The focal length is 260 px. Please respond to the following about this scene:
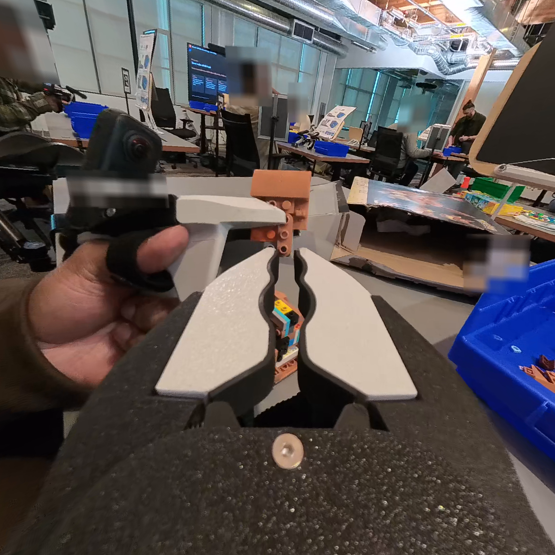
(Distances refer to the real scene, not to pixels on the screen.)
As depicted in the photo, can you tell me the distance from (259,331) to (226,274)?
0.034 m

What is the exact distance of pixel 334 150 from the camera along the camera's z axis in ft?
8.044

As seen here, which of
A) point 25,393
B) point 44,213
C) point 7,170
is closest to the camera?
point 25,393

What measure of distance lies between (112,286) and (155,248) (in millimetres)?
48

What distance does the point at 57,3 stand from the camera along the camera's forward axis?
4331mm

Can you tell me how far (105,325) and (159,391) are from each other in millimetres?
134

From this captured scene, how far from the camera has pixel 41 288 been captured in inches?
6.19

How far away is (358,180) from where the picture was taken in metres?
0.608

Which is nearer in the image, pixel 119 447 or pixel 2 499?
pixel 119 447

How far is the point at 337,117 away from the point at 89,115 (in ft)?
7.577

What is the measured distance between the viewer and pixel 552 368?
0.845ft

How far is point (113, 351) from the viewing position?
0.176 m

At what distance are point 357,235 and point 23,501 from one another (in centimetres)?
42.3

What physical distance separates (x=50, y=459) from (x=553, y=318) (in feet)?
1.814

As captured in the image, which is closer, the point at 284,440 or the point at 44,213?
the point at 284,440

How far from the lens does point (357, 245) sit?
16.78 inches

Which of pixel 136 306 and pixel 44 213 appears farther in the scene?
pixel 44 213

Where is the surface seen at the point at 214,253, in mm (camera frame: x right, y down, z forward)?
(-32, -13, 138)

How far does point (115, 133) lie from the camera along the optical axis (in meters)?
0.190

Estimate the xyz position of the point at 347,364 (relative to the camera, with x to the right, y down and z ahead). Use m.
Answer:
(0.019, 0.023, 0.071)

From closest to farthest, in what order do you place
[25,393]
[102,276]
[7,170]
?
1. [102,276]
2. [25,393]
3. [7,170]

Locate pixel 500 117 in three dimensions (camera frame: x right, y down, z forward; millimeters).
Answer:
(420, -302, 465)

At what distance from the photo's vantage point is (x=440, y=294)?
367 millimetres
